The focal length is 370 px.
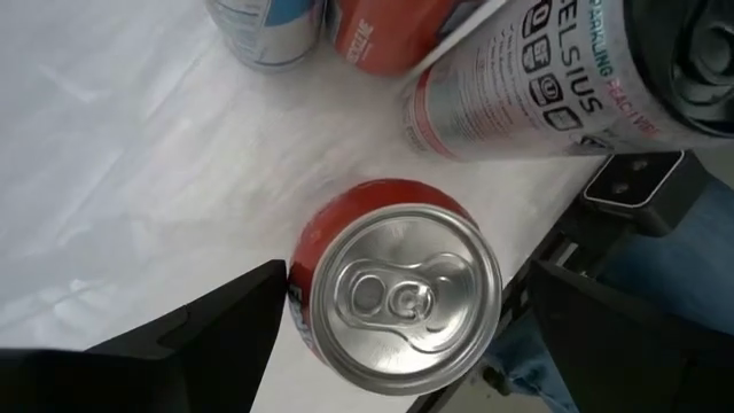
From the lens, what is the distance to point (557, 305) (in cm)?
9.0

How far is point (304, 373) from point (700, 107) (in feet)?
0.739

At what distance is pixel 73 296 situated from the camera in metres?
0.199

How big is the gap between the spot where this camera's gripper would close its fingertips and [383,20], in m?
0.101

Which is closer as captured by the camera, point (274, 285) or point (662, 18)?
point (662, 18)

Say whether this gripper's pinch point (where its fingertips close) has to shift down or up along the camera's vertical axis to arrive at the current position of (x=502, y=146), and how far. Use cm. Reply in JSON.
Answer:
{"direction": "up", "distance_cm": 4.2}

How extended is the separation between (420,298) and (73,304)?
202mm

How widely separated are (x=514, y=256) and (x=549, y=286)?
16.2 centimetres

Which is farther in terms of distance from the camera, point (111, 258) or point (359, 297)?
point (111, 258)

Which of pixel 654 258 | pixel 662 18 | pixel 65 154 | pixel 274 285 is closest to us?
pixel 662 18

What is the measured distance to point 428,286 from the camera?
0.103m

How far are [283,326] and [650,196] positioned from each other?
8.62 inches

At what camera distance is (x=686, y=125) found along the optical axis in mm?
74

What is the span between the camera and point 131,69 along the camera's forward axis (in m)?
0.191

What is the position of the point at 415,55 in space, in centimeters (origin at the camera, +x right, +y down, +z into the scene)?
(2.2, -7.4, 17.7)

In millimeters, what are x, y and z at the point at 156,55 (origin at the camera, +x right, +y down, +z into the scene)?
(-112, -81, 193)

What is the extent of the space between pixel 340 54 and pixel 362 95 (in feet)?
0.087

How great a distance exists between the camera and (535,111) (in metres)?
0.102

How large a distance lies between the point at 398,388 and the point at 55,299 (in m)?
0.201

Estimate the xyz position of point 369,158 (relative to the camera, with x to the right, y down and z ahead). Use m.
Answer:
(0.000, -0.031, 0.221)

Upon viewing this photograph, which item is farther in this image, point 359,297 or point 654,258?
point 654,258

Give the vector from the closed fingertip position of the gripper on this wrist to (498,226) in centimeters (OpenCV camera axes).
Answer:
(7.3, -0.8, 13.2)

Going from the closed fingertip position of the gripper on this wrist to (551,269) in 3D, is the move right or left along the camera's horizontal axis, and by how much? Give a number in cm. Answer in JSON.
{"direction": "right", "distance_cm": 3.7}

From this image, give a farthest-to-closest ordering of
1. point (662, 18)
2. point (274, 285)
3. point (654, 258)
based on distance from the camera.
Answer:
point (654, 258)
point (274, 285)
point (662, 18)

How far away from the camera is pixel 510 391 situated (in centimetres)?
25.6

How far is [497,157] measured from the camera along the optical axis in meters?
0.154

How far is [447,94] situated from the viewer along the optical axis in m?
0.149
